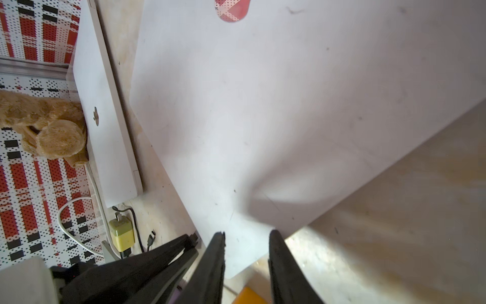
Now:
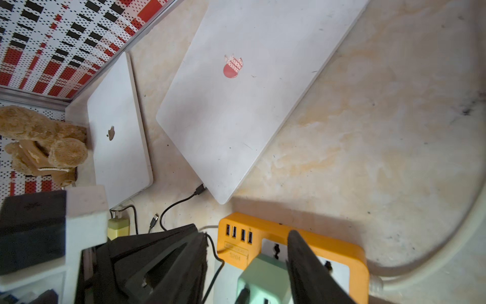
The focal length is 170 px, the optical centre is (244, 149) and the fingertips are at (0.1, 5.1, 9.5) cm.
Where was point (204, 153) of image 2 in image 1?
[192, 183]
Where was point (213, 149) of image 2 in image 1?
[205, 182]
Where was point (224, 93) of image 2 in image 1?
[220, 60]
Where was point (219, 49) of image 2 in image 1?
out of view
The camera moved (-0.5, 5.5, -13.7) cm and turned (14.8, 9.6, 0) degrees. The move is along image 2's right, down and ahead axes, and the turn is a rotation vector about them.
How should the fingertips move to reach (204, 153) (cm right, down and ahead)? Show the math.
In image 1: (192, 183)
Lens distortion: small
Without the rotation = (192, 183) rotated by (-14.8, -9.6, 0) degrees = (152, 237)
Shift in y = 237 − 153 = 84 px
Pixels from centre = 237 − 149 = 88 px
Depth = (focal length × move down − pixels from centre × move ahead) ÷ shift = (170 × 5.5 − 88 × (-13.7)) ÷ 84 = (935 − (-1205.6)) ÷ 84 = 2140.6 ÷ 84 = 25.5 cm
Right of the camera = (x − centre x) × depth ÷ focal length = (204 − 244) × 25.5 ÷ 170 = -6.0 cm
Down from the camera = (y − centre y) × depth ÷ focal length = (153 − 149) × 25.5 ÷ 170 = 0.6 cm
Offset = (right, down, depth) − fingertips = (-6.0, 0.6, 25.5) − (0.1, 5.1, 9.5) = (-6.1, -4.5, 16.0) cm
Between the fingers? no
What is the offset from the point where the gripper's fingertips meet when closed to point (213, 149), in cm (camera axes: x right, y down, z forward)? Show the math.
In image 1: (205, 182)
Lens distortion: small
Without the rotation = (205, 182) rotated by (-14.8, -9.6, 0) degrees = (168, 235)
Shift in y = 235 − 149 = 86 px
Pixels from centre = 235 − 149 = 86 px
Depth = (focal length × move down − pixels from centre × move ahead) ÷ shift = (170 × 5.5 − 86 × (-13.7)) ÷ 86 = (935 − (-1178.2)) ÷ 86 = 2113.2 ÷ 86 = 24.6 cm
Right of the camera = (x − centre x) × depth ÷ focal length = (213 − 244) × 24.6 ÷ 170 = -4.5 cm
Down from the camera = (y − centre y) × depth ÷ focal length = (149 − 149) × 24.6 ÷ 170 = 0.0 cm
Offset = (right, down, depth) − fingertips = (-4.5, 0.0, 24.6) − (0.1, 5.1, 9.5) = (-4.6, -5.1, 15.1) cm
Between the fingers? no
